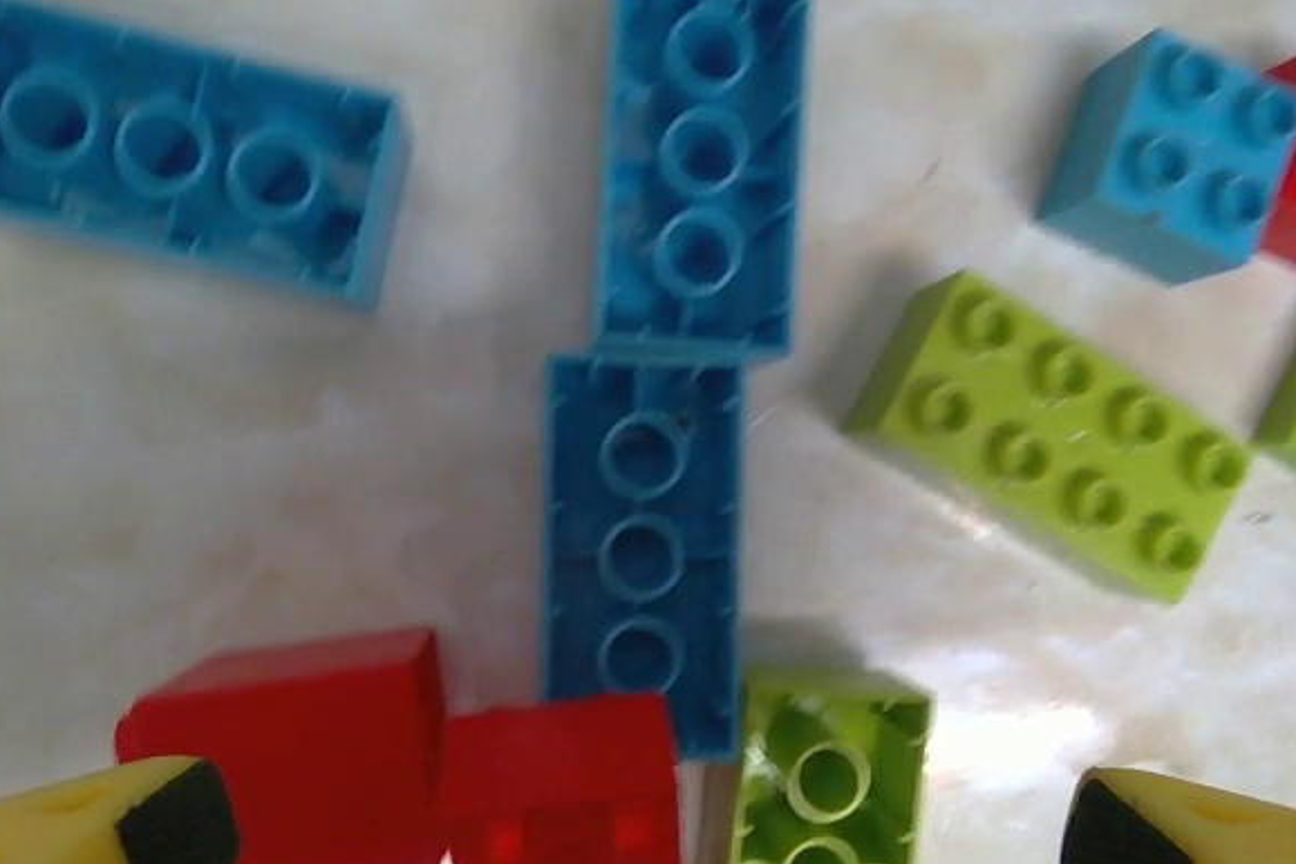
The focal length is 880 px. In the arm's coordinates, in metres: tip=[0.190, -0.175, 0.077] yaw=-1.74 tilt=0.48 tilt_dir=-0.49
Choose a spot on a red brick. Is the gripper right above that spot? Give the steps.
Red brick: pixel (560, 838)
Where the gripper would land: (611, 739)
Offset right in the picture ~ -0.007 m
Offset up in the picture ~ -0.011 m
Picture right, in the arm's axes = (cos(yaw), sin(yaw)) = (cos(-1.74), sin(-1.74)) = (-0.168, -0.986)
Picture up, in the arm's axes = (-sin(yaw), cos(yaw)) = (0.986, -0.168)
Move = offset right * picture right + offset up * picture up = -0.007 * (-0.168, -0.986) + (-0.011) * (0.986, -0.168) = (-0.010, 0.009) m
Goal = tip + move = (0.190, -0.175) + (-0.010, 0.009) = (0.180, -0.166) m
Length of the move = sqrt((-0.010)**2 + 0.009**2) = 0.013 m
Lined up (within 0.02 m)? 0.013 < 0.02, so yes
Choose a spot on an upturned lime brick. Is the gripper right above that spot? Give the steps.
Upturned lime brick: pixel (818, 838)
Where the gripper would land: (611, 739)
Offset right in the picture ~ 0.036 m
Offset up in the picture ~ -0.023 m
Picture right, in the arm's axes = (cos(yaw), sin(yaw)) = (cos(-1.74), sin(-1.74)) = (-0.168, -0.986)
Picture up, in the arm's axes = (-sin(yaw), cos(yaw)) = (0.986, -0.168)
Move = offset right * picture right + offset up * picture up = 0.036 * (-0.168, -0.986) + (-0.023) * (0.986, -0.168) = (-0.029, -0.032) m
Goal = tip + move = (0.190, -0.175) + (-0.029, -0.032) = (0.161, -0.207) m
Length of the move = sqrt((-0.029)**2 + (-0.032)**2) = 0.043 m
Lined up (within 0.02 m)? 0.043 >= 0.02, so no
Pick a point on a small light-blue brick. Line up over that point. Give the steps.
Small light-blue brick: pixel (1171, 151)
Where the gripper would land: (611, 739)
Offset right in the picture ~ 0.099 m
Offset up in the picture ~ 0.093 m
Picture right, in the arm's axes = (cos(yaw), sin(yaw)) = (cos(-1.74), sin(-1.74)) = (-0.168, -0.986)
Picture up, in the arm's axes = (-sin(yaw), cos(yaw)) = (0.986, -0.168)
Move = offset right * picture right + offset up * picture up = 0.099 * (-0.168, -0.986) + 0.093 * (0.986, -0.168) = (0.075, -0.113) m
Goal = tip + move = (0.190, -0.175) + (0.075, -0.113) = (0.265, -0.288) m
Length of the move = sqrt(0.075**2 + (-0.113)**2) = 0.136 m
Already lined up (within 0.02 m)? 0.136 >= 0.02, so no
